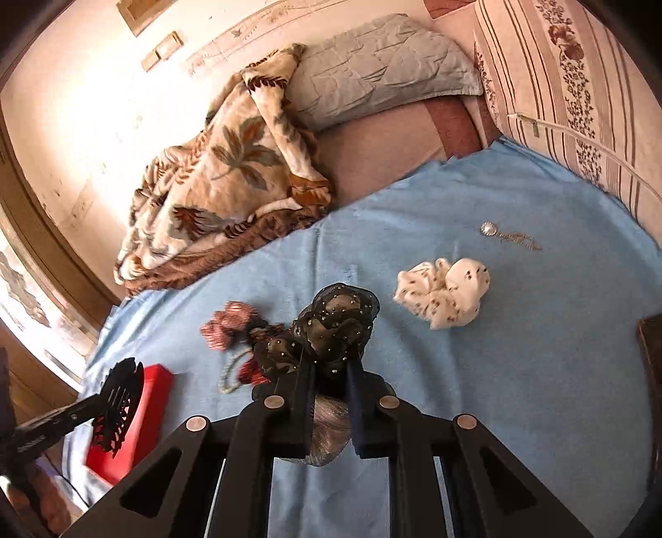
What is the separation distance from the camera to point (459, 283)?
18.6 centimetres

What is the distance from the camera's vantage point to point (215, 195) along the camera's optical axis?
1.460ft

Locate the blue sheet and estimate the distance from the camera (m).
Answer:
(476, 373), 0.171 m

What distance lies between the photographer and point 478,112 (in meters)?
0.37

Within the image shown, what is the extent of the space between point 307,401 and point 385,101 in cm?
48.8

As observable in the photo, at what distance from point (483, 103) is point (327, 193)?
0.40 m

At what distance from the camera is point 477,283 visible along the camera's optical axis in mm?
173

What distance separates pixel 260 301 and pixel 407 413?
336mm

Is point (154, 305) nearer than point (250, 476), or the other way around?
point (250, 476)

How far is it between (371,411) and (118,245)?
4.429 feet

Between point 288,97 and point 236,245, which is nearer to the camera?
point 288,97

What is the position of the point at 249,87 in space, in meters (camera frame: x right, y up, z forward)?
(-0.150, 0.386, 0.367)

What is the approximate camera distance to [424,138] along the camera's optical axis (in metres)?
0.42

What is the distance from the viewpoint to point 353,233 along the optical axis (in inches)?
15.45

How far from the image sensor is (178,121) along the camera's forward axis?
60.4 centimetres

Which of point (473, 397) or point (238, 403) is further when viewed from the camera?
point (238, 403)

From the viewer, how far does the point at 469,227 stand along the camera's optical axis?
0.28 m

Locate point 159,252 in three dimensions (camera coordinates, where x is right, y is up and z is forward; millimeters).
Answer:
(-410, 82, 525)
